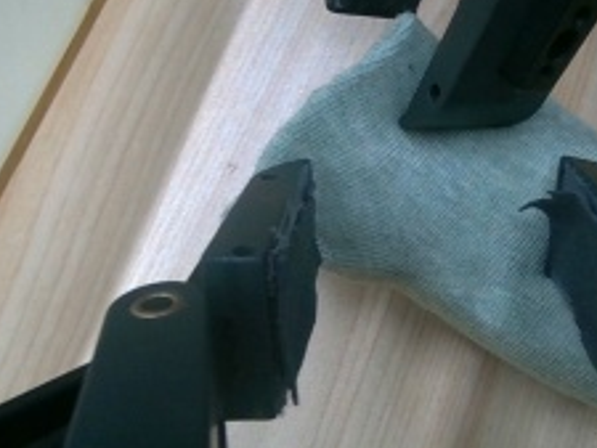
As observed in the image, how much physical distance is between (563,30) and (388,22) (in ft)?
0.216

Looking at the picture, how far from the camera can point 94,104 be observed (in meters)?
0.168

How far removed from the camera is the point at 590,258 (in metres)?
0.082

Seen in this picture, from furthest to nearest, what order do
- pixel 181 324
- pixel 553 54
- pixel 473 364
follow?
pixel 473 364 → pixel 553 54 → pixel 181 324

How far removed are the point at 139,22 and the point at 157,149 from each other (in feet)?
0.137

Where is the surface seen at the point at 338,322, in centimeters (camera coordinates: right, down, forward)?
(0.9, 2.2, 13.0)

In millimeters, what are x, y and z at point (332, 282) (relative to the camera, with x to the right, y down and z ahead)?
(8, 13, 133)

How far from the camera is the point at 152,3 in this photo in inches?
6.80

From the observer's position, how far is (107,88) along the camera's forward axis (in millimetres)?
168

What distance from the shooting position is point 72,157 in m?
0.164

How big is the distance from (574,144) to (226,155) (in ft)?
0.281

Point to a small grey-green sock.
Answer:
(428, 202)

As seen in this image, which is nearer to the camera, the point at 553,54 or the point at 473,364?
the point at 553,54

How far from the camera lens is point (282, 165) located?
0.100 meters

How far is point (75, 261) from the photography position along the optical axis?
15.5 cm

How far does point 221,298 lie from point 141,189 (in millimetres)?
85

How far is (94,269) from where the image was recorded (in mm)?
152

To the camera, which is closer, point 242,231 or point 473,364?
point 242,231
